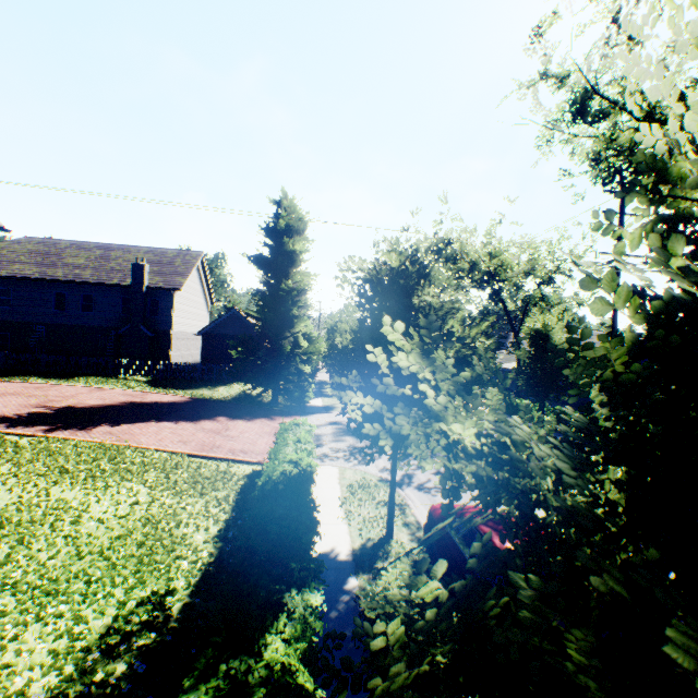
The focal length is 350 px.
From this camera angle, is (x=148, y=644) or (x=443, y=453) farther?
(x=148, y=644)

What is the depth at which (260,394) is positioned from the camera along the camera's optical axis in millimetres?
24844

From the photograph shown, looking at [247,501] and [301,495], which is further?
[247,501]

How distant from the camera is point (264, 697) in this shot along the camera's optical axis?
115 inches

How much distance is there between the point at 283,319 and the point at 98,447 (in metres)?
12.9

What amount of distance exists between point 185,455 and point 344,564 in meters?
7.53

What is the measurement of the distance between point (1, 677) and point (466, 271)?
31.4 metres

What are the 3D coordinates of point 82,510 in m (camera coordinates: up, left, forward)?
(-3.66, 6.02, 7.88)

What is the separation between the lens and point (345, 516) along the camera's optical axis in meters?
9.36

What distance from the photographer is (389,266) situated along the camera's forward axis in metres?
8.98

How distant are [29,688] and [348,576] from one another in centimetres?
472

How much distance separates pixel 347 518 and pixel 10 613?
644cm

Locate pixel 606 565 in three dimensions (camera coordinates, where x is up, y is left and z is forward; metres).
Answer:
(-0.34, -0.40, 0.54)

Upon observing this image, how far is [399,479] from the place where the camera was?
12438 mm

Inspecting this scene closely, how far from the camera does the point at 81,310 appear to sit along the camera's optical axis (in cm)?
2788

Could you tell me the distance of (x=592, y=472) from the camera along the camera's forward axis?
81 cm

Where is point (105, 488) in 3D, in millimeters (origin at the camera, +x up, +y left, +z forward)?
(-3589, 6291, 9008)

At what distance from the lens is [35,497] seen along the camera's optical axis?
8117mm

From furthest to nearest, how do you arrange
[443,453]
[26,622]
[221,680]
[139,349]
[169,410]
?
[139,349] → [169,410] → [26,622] → [221,680] → [443,453]

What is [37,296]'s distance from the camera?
2750cm

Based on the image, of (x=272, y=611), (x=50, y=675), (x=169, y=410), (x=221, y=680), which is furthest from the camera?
(x=169, y=410)

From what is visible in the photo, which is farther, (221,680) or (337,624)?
(337,624)

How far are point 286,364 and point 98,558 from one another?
16.3 m
